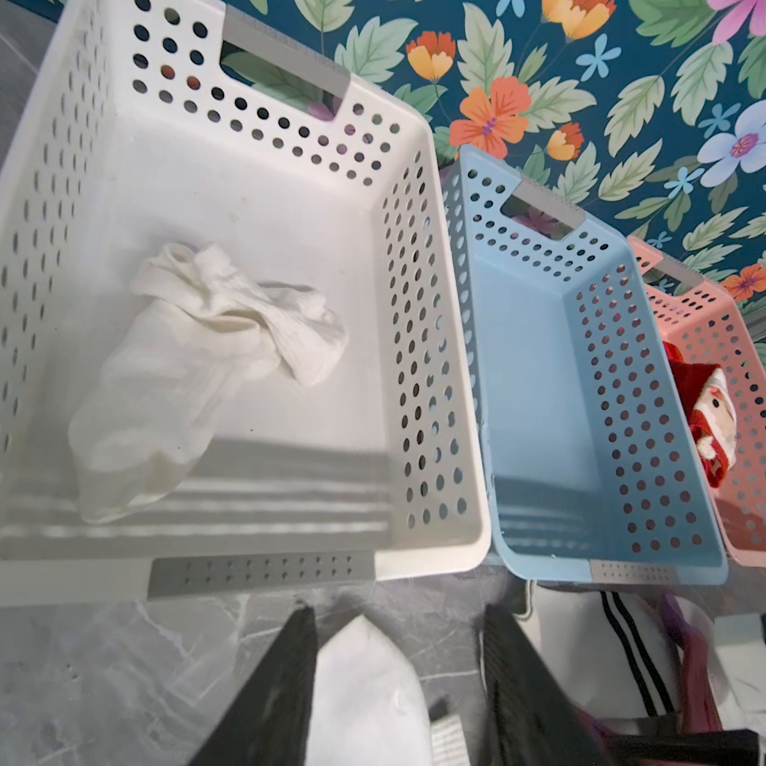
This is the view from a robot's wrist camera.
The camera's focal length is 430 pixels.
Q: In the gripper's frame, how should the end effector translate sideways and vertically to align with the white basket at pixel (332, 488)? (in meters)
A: Left: 0.046 m, down: 0.082 m
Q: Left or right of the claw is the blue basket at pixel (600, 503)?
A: Right
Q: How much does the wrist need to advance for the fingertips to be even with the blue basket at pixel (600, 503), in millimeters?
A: 231 mm
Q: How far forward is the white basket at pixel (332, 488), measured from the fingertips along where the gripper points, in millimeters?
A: 144 mm
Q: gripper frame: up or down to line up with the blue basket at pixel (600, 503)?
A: Down
